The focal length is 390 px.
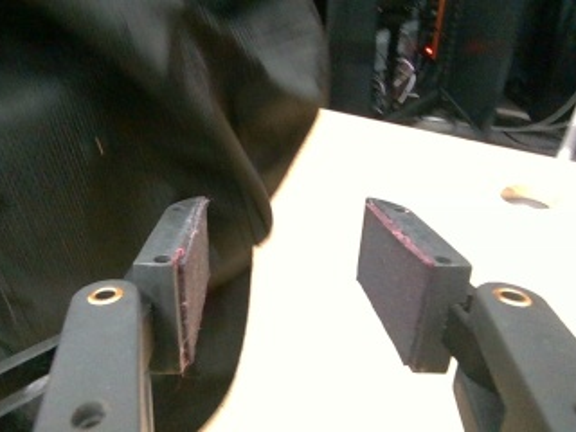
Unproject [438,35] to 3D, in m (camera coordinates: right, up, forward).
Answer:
(0.715, 0.869, 1.937)

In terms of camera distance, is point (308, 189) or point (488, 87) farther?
point (488, 87)

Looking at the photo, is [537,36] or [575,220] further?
[537,36]

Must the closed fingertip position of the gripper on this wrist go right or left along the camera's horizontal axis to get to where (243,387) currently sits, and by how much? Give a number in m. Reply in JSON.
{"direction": "left", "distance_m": 0.028}

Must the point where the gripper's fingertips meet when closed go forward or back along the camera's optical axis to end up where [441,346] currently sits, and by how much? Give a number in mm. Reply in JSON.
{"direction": "back", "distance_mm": 32}

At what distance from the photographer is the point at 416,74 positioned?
1975 millimetres

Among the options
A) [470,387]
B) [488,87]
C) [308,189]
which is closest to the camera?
[470,387]

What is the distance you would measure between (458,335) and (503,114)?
219.9 cm

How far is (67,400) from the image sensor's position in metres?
0.046

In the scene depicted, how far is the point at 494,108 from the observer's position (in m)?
1.610

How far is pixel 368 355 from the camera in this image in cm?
27.5

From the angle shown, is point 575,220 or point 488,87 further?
point 488,87

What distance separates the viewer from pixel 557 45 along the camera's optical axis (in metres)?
1.714

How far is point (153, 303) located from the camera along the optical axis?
0.072m

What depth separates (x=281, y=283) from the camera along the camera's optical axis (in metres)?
0.332

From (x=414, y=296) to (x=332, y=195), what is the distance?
0.350m

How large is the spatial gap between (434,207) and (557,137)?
179.7cm

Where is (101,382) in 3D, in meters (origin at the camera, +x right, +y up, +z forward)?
(-0.024, -0.022, 0.049)

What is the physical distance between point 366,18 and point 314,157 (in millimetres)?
1203

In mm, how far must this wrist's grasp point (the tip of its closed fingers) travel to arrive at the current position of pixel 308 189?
330

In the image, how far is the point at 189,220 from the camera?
3.61 inches

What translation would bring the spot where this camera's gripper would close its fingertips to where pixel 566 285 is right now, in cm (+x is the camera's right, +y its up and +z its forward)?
(21.1, -4.6, 20.2)

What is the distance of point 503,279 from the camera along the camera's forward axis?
32.2 centimetres

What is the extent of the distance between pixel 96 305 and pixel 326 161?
1.436ft

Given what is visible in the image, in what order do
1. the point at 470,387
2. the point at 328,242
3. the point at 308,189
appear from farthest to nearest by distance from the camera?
the point at 308,189 > the point at 328,242 > the point at 470,387

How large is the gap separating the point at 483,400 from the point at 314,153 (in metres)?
0.451

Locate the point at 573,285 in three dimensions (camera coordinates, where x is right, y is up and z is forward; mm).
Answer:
(215, -52, 315)
